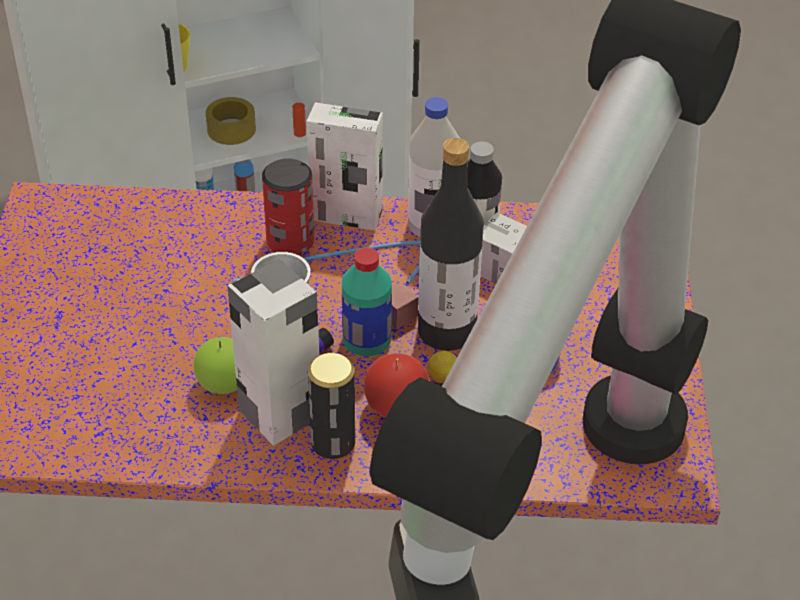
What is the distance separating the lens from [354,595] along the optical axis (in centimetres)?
258.3

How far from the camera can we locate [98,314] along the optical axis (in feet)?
6.290

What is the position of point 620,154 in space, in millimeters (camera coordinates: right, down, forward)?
(181, -120, 1215)

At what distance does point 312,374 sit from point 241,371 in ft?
0.371

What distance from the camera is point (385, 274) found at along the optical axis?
1.814m

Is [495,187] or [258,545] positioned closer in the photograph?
[495,187]

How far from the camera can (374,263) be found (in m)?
1.784

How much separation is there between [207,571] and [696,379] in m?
1.114

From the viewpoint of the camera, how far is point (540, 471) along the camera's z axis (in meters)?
1.740

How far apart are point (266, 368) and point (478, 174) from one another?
0.437 meters

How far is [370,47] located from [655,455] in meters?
1.314

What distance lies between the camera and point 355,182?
1987 millimetres

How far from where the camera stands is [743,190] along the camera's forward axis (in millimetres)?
3383

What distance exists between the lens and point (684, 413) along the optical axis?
176.1 cm

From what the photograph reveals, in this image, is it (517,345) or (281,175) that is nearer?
(517,345)

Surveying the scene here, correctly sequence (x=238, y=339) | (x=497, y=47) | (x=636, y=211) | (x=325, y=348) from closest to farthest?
(x=636, y=211) < (x=238, y=339) < (x=325, y=348) < (x=497, y=47)

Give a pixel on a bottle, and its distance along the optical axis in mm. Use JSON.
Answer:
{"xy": [366, 305], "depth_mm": 1806}

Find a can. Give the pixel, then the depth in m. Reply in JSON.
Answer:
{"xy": [332, 405], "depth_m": 1.677}

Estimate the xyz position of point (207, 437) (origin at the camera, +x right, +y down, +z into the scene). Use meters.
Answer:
(-0.231, 0.165, 1.771)
